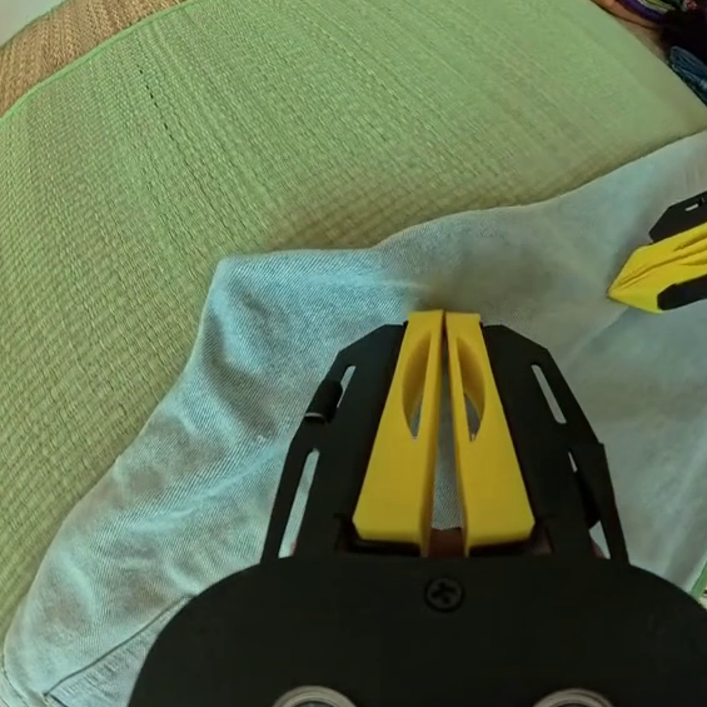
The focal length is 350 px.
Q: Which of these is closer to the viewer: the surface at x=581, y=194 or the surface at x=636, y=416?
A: the surface at x=636, y=416
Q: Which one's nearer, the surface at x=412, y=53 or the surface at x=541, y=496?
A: the surface at x=541, y=496
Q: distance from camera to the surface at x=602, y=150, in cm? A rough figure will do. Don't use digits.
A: twenty-four centimetres
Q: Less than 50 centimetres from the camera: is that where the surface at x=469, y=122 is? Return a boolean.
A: true
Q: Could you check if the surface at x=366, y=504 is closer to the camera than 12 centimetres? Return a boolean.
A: true
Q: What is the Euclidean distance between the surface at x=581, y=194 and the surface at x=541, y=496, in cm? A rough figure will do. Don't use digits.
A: twenty-five centimetres
